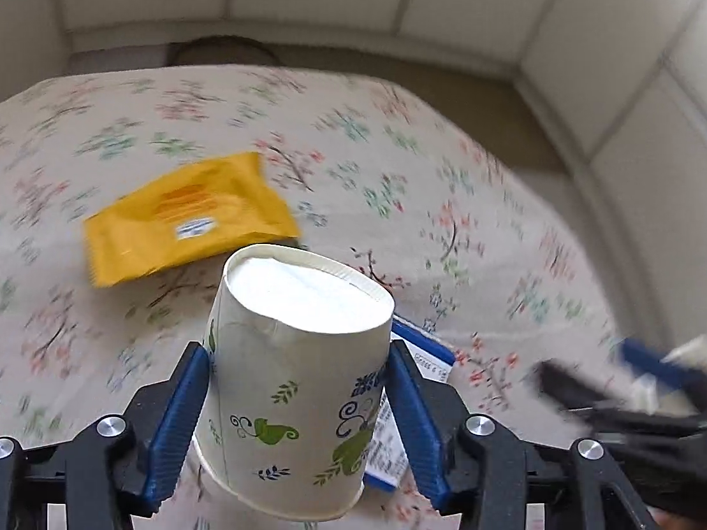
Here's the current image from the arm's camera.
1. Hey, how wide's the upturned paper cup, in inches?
I'd put it at 1.9 inches.
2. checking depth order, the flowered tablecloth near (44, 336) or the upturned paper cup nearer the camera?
The nearer one is the upturned paper cup.
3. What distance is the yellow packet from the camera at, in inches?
Estimated at 9.4 inches.
